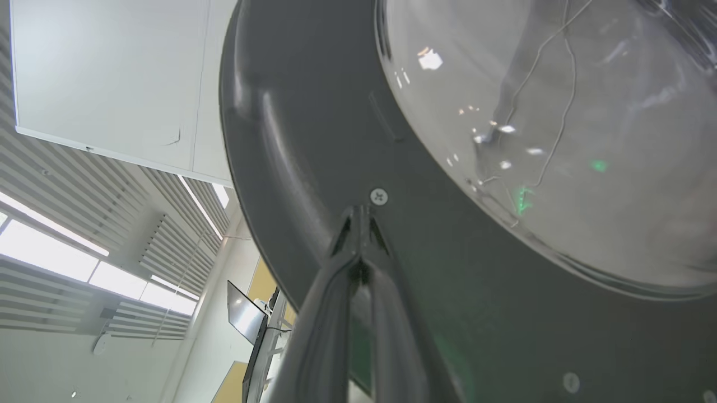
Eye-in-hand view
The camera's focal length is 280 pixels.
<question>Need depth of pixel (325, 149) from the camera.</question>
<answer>0.149 m</answer>
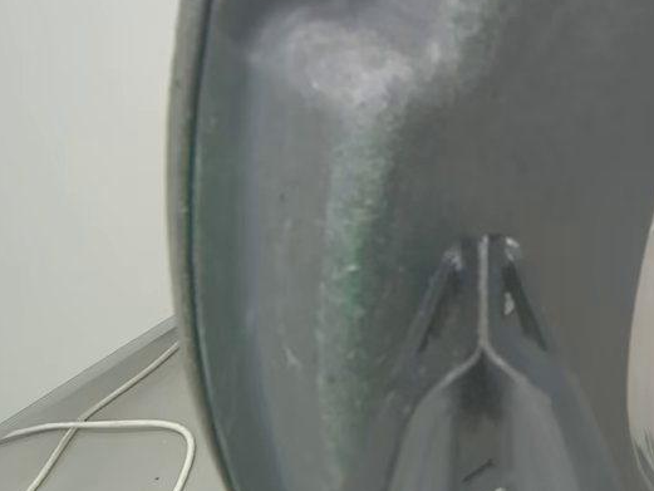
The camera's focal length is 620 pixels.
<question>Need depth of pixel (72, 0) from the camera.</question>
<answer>0.729 m</answer>
